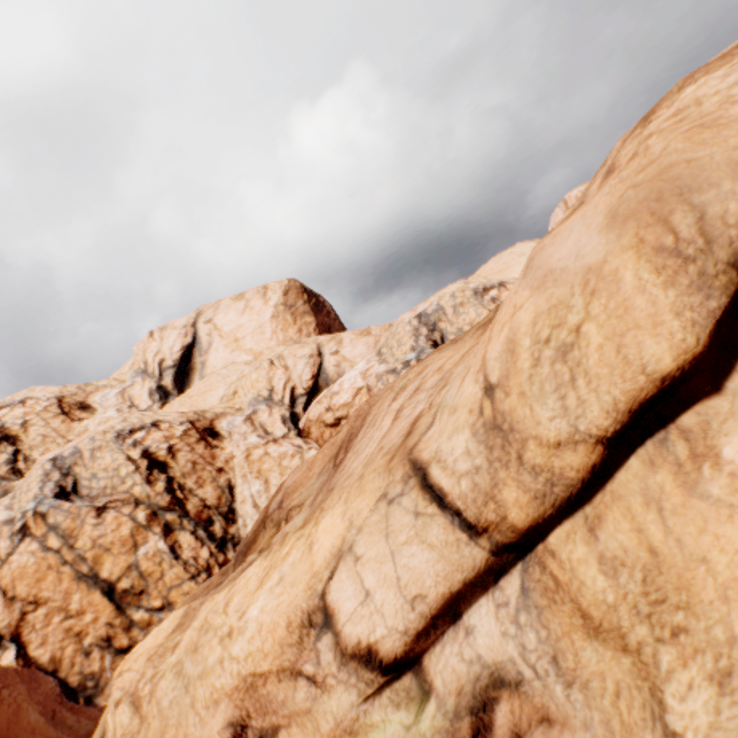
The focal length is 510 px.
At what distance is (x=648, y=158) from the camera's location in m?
6.79

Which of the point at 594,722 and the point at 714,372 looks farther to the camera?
the point at 714,372

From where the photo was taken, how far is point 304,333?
73.8 m

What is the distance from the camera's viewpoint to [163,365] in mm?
77454

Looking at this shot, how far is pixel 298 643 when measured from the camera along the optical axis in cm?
673

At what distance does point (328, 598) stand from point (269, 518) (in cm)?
488

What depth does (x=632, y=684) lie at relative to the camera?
17.4ft

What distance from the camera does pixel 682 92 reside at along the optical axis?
731 cm

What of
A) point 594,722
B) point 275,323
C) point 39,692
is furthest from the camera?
point 275,323

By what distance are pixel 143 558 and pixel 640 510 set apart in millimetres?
32471

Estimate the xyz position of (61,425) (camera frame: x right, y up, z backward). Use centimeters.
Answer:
(-4375, -837, -7296)

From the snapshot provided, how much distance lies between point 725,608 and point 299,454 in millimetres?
36308

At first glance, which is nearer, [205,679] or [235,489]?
[205,679]

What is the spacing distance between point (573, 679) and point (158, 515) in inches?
1265

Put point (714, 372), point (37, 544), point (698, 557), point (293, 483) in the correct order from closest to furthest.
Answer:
point (698, 557) < point (714, 372) < point (293, 483) < point (37, 544)

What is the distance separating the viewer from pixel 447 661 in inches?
253

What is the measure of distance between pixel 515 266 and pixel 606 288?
174 ft

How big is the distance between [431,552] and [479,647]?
54.6 inches

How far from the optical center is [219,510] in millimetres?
35696

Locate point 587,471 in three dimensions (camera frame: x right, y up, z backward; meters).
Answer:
(2.55, -1.23, -5.91)

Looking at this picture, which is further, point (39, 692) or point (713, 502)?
point (39, 692)

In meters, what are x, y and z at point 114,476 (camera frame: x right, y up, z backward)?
(-16.79, -7.26, -33.46)

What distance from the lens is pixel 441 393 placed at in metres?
8.41
